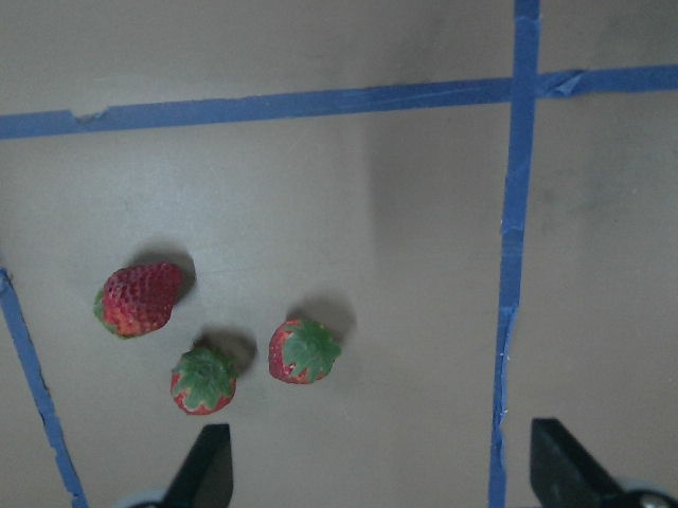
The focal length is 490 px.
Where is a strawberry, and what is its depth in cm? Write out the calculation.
Location: (304, 351)
Edge pixels: (269, 351), (340, 351)
Size in the image = 340 - 269 = 71 px
Real size ≈ 3.2 cm
Distance = focal length · real size / size in the image = 490 · 3.2 / 71 = 22.1 cm
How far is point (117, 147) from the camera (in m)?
0.211
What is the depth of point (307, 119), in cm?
20.5
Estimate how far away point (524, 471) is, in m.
0.273
